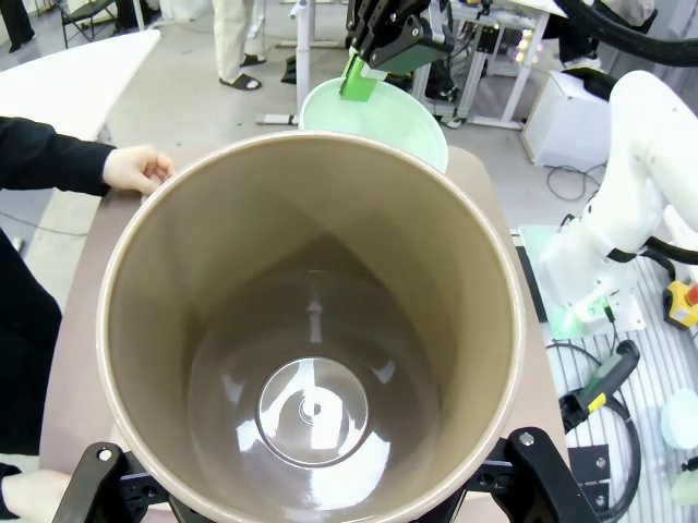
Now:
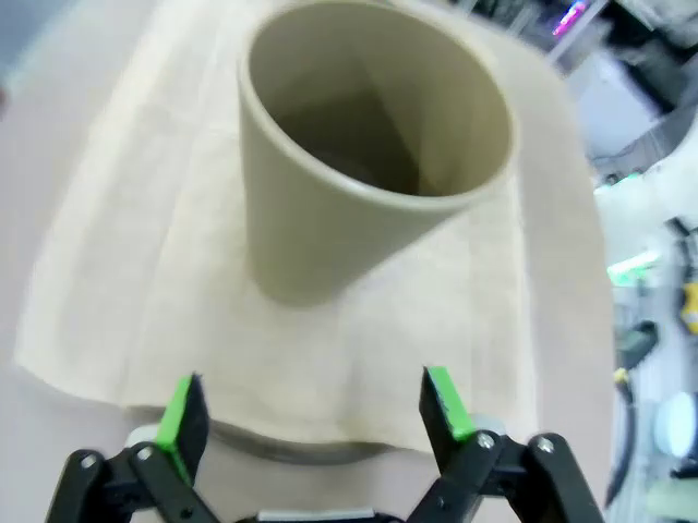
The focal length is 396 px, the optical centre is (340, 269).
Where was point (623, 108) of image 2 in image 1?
[594, 118]
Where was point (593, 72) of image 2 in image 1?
[558, 91]
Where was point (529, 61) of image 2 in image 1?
[449, 160]
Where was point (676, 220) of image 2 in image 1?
[617, 250]
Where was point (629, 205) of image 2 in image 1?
[574, 249]
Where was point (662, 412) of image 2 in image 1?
[664, 414]
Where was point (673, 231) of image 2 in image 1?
[619, 259]
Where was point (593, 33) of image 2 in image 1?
[547, 53]
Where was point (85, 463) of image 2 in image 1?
on the gripper
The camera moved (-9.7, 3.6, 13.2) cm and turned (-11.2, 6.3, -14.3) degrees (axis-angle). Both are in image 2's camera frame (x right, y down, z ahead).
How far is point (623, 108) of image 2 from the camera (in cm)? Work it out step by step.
In image 1: (594, 118)
Lens distortion: too large to triangulate
Depth by eye ~ 151.1 cm
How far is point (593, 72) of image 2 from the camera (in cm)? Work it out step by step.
In image 1: (558, 91)
Lens distortion: too large to triangulate
Depth by eye ~ 146.9 cm
